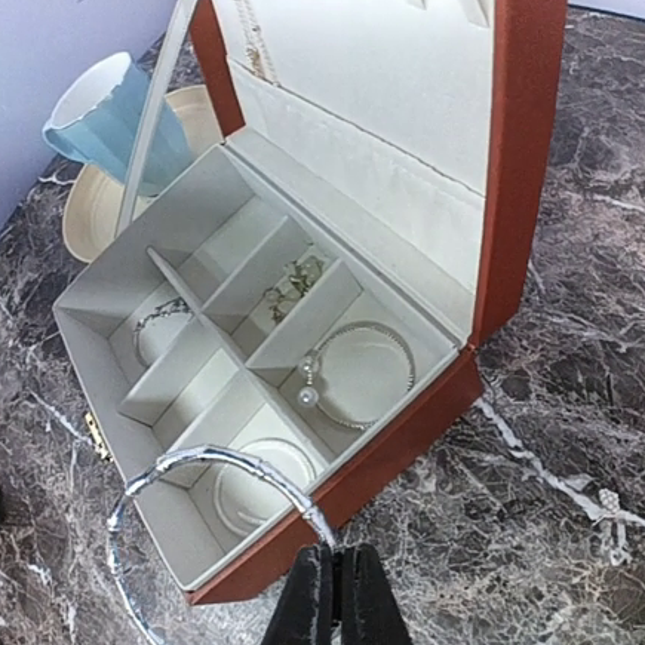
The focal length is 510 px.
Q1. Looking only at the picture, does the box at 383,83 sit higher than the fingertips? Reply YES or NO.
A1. YES

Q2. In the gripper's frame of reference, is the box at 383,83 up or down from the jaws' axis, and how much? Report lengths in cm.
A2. Up 8.6cm

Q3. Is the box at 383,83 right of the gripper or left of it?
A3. Right

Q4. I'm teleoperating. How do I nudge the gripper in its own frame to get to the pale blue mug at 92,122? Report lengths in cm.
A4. Left 17.6cm, then up 6.9cm, then forward 28.6cm

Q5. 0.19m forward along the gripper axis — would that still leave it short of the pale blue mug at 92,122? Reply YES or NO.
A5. YES

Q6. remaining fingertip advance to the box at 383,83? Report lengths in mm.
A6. 136mm

